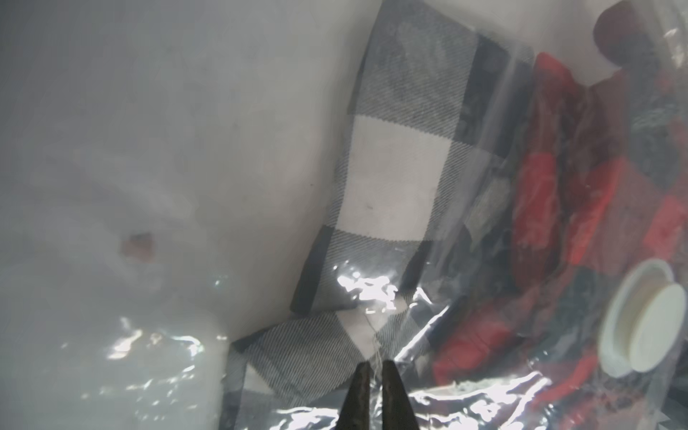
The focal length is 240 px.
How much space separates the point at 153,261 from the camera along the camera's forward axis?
0.286ft

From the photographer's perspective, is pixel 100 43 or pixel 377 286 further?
pixel 377 286

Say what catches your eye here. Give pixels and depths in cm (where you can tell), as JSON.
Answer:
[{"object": "grey-and-white plaid cloth", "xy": [390, 178], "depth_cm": 10.1}, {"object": "round white valve cap", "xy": [640, 327]}]

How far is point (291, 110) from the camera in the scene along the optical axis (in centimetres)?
9.1

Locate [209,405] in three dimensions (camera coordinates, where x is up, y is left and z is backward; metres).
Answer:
(-0.083, 0.067, -0.114)

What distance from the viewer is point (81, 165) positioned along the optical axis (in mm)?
72

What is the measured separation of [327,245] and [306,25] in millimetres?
79

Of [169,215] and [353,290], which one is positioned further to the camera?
[353,290]

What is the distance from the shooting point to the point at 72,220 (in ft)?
0.243

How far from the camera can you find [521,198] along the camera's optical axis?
0.113 metres

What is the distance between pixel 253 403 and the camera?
0.372 feet

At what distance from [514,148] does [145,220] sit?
0.501ft

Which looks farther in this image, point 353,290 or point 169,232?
point 353,290

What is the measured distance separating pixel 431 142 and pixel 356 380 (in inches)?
3.45

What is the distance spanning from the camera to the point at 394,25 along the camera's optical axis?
8.9cm

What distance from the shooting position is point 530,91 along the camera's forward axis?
0.363 feet

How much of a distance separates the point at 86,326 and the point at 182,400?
0.167ft

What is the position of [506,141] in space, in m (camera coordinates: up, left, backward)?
(0.033, -0.071, -0.110)
